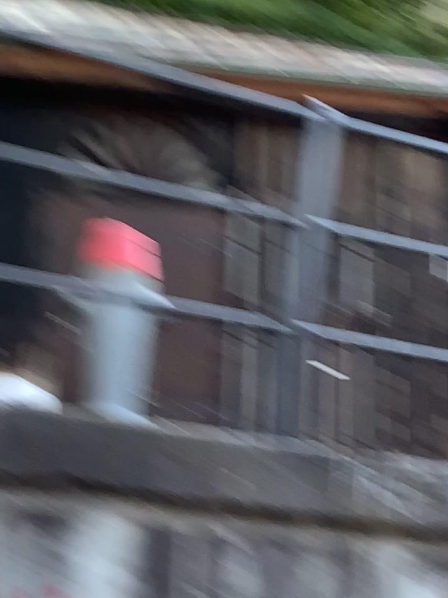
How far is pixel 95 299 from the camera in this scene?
10.8 ft

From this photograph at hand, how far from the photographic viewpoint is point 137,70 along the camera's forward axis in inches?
106

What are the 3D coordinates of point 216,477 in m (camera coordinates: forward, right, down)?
(2.33, -0.02, 0.42)

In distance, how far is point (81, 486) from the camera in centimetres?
224

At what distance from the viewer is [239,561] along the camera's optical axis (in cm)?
236

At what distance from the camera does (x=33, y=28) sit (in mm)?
2553

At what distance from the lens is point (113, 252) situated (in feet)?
11.3

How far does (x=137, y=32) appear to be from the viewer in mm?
2673

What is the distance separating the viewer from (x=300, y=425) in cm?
266

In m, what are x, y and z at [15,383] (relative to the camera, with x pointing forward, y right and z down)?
(2.29, -0.48, 0.20)

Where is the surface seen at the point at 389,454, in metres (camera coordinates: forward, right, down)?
(2.61, 0.44, 0.41)

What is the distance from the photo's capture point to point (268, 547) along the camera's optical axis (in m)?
2.40
